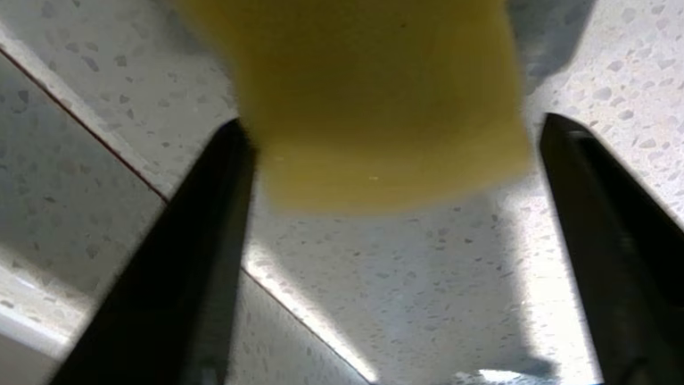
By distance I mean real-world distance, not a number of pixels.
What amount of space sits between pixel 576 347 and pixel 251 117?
0.701 feet

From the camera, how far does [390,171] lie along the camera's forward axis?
0.124 metres

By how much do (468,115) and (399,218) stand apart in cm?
6.9

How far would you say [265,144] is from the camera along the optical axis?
119mm

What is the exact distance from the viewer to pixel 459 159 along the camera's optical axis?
0.123 meters

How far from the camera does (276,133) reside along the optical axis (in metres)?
0.116

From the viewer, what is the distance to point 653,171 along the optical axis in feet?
0.528

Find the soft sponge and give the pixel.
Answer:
(336, 5)

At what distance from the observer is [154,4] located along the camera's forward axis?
113 millimetres

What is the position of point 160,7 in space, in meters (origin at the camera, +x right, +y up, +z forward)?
(-0.036, 0.037, 0.114)

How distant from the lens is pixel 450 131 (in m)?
0.116

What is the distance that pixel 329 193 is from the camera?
5.20 inches

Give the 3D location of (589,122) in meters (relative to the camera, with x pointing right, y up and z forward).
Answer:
(0.063, 0.018, 0.144)
